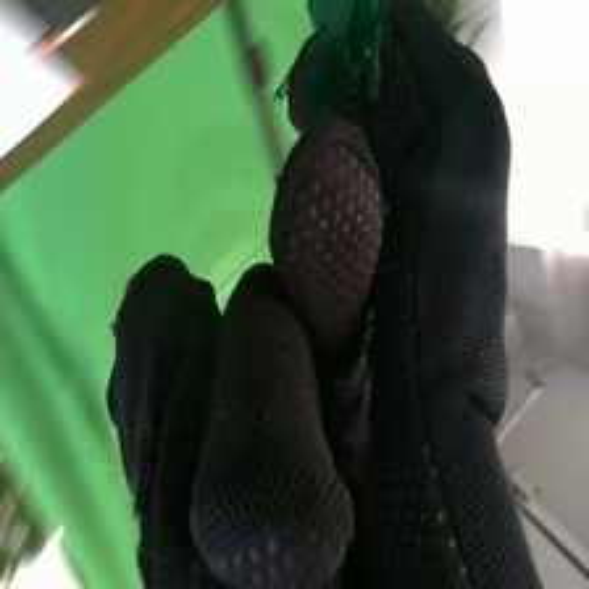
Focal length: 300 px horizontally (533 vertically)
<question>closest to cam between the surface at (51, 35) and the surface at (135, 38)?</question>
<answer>surface at (51, 35)</answer>
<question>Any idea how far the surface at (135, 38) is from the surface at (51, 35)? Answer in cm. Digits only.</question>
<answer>8.5</answer>
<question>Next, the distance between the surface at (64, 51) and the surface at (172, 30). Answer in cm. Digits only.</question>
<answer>11.7</answer>
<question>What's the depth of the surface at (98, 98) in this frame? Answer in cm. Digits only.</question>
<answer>33.2</answer>
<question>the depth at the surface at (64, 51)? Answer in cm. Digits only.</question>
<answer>24.7</answer>
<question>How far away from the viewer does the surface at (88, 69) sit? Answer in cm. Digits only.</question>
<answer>28.5</answer>
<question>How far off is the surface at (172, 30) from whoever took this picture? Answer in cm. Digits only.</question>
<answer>33.7</answer>
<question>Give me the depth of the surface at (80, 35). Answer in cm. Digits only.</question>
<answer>24.5</answer>
